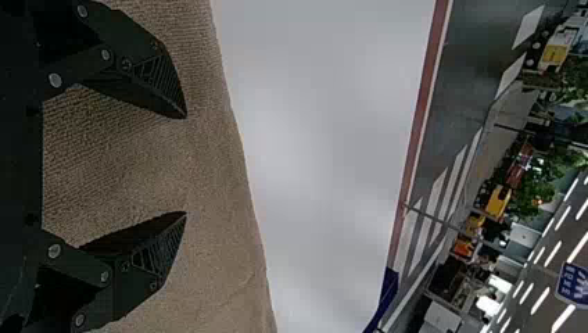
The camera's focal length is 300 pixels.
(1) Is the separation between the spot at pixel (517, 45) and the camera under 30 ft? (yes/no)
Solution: Yes
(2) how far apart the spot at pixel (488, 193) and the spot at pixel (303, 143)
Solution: 31 ft
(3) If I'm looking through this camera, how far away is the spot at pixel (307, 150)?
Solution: 1 ft
